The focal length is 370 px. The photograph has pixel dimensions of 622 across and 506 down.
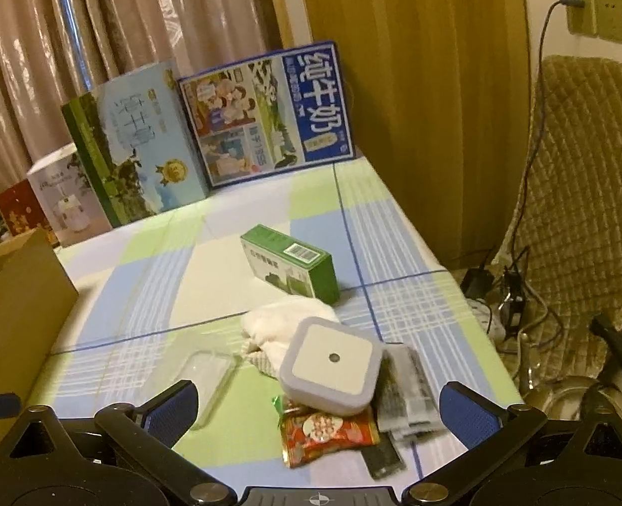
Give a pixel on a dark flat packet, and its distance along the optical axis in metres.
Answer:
(383, 459), 0.221 metres

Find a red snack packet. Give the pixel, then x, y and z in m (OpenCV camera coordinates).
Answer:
[327,435], at (0.011, 0.126, 0.238)

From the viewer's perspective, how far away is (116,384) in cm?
34.1

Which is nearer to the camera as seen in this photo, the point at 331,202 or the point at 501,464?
the point at 501,464

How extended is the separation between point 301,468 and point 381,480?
59 mm

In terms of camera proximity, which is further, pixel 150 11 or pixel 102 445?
pixel 150 11

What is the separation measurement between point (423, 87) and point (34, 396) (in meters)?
0.87

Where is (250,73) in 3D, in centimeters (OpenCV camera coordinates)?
(-10.5, -31.2, 59.3)

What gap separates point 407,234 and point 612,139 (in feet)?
1.44

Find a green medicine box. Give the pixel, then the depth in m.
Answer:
(292, 264), 0.357 m

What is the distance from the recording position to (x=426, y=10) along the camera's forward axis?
0.63m

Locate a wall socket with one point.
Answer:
[598,15]

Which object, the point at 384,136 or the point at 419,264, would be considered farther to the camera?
the point at 384,136

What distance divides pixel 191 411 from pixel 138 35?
5.351ft

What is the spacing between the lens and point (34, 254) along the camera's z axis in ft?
1.35

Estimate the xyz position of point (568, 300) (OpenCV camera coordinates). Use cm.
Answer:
(54.6, 8.6, 65.5)

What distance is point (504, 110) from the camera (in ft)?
2.54

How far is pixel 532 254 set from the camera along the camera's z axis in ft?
2.49

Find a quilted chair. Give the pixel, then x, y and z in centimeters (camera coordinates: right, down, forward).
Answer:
(610, 208), at (52.5, -9.5, 50.2)

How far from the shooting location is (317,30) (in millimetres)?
643

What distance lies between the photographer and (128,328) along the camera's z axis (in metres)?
0.42

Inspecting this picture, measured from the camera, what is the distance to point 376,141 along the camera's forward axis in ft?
2.55
